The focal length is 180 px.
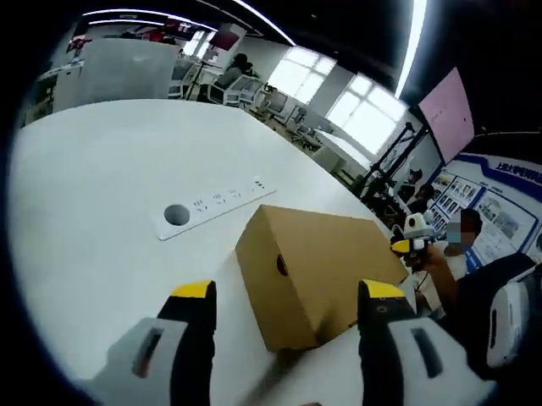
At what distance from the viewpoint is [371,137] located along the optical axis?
4.242m

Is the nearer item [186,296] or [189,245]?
[186,296]

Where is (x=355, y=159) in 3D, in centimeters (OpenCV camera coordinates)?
(89.5, -56.3, 205.1)

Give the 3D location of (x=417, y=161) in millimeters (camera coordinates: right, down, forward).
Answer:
(3600, -1163, 3676)

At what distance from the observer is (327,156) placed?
9.850 feet

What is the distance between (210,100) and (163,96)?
2.124m

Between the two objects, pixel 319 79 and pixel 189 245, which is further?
pixel 319 79

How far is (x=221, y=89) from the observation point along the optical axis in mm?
2063

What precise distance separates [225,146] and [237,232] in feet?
0.933

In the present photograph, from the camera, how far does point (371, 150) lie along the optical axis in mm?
4344

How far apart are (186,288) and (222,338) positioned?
10.3 centimetres

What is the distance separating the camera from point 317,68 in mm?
4149

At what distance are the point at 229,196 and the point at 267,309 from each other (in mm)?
212

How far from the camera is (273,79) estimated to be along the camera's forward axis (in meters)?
4.774

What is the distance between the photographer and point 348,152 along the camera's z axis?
7.050ft

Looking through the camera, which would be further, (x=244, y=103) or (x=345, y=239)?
(x=244, y=103)

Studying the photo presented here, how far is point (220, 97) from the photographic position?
2.179m

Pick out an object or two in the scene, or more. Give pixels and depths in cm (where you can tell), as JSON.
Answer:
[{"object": "white table", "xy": [84, 194]}, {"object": "brown shoe box", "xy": [318, 274], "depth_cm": 16.2}]
